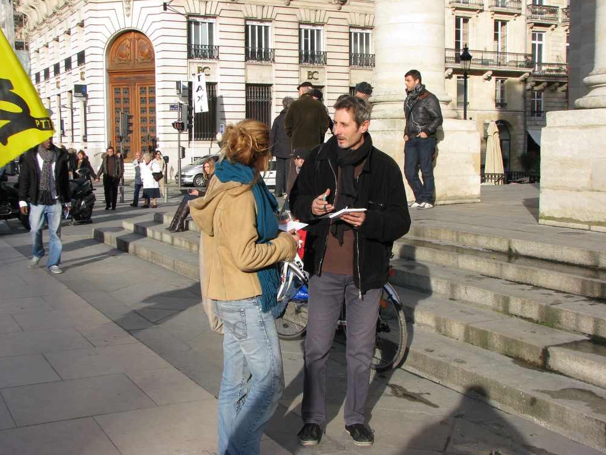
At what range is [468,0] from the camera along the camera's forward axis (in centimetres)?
4409

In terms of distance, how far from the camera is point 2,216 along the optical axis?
1469cm

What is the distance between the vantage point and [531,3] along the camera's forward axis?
1816 inches

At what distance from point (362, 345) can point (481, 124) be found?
4359 cm

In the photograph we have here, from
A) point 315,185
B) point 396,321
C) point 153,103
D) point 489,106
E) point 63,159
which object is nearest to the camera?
point 315,185

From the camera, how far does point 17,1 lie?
47.2 meters

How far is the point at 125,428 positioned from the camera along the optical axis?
3993 mm

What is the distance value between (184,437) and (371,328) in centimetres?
125

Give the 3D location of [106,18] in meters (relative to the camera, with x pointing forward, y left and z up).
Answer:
(34.18, 9.98, 10.56)

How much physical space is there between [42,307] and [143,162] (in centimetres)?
1216

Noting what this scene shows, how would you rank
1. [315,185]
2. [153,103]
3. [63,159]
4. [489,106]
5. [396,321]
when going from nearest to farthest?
1. [315,185]
2. [396,321]
3. [63,159]
4. [153,103]
5. [489,106]

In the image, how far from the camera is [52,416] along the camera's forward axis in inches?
165

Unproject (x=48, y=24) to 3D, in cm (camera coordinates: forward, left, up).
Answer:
(4218, 1589, 1270)

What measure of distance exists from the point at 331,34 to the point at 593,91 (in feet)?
101

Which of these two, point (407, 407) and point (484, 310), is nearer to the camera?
point (407, 407)

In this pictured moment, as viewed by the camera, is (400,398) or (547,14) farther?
(547,14)

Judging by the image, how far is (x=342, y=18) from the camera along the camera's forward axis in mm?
37040

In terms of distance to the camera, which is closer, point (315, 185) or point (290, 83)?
point (315, 185)

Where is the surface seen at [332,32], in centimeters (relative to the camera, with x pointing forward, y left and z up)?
(3670, -159, 1059)

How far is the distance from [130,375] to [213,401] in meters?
0.88

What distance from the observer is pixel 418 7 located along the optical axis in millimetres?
9876

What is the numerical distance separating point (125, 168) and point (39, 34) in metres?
16.6

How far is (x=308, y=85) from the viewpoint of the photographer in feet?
32.6
